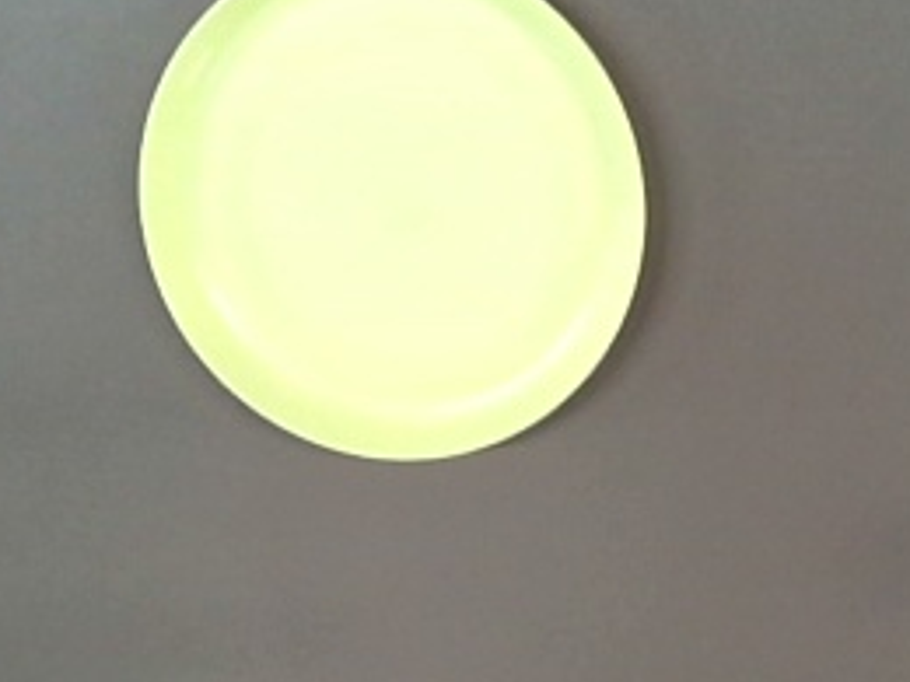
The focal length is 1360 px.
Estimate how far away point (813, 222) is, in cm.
49.4
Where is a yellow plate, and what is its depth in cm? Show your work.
Position in the image: (393, 183)
Edge pixels: (141, 201), (642, 201)
Size in pixels = 642 - 141 = 501 px
Physical size ≈ 18.4 cm
Distance = focal length × physical size / size in pixels = 1360 × 18.4 / 501 = 49.9 cm
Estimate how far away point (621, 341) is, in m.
0.516
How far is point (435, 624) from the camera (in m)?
0.566
